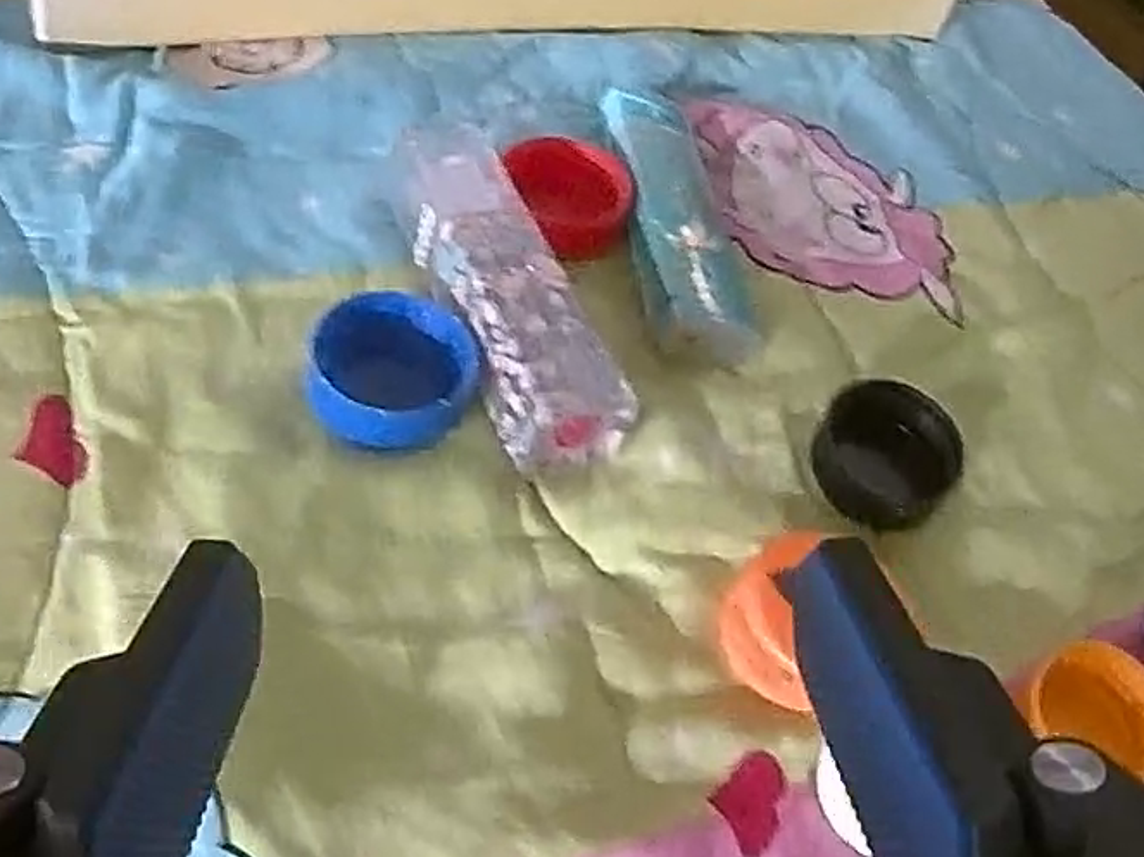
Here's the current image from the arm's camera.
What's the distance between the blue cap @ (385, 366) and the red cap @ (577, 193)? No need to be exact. 7 cm
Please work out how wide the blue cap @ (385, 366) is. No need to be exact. 3 cm
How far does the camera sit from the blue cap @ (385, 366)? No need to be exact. 20 cm
